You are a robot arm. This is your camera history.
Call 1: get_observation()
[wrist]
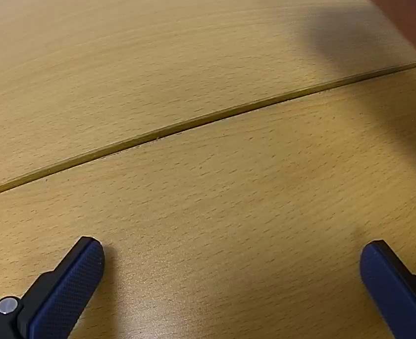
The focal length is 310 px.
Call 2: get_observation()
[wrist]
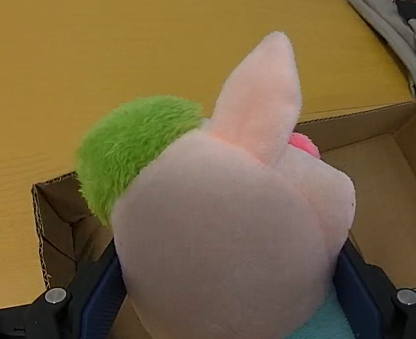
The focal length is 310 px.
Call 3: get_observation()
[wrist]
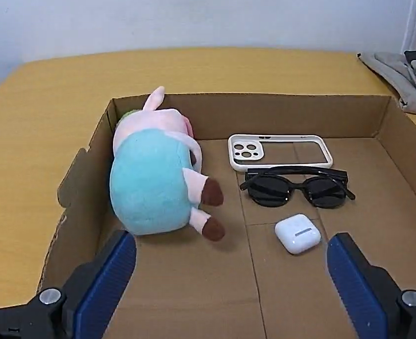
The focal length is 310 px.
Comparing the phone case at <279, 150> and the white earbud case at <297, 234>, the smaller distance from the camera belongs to the white earbud case.
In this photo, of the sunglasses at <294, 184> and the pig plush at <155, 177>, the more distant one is the sunglasses.
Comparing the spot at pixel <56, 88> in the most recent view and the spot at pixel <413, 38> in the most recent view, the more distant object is the spot at pixel <413, 38> in the most recent view.
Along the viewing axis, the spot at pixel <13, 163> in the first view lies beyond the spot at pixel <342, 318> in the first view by 5 centimetres.
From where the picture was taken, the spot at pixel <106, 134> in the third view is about 38 centimetres away.
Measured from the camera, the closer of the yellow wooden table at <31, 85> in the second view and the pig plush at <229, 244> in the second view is the pig plush.
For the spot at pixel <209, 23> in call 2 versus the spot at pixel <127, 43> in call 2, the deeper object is the spot at pixel <209, 23> in call 2.
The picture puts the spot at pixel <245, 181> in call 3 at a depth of 38 centimetres.
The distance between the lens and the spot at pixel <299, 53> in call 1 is 20 centimetres.
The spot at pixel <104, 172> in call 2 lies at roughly 10 centimetres from the camera.
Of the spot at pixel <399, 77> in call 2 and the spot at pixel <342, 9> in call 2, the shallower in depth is the spot at pixel <399, 77> in call 2.
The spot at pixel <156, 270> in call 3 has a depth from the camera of 30 centimetres.
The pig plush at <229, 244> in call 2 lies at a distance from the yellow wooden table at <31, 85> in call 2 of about 31 centimetres.
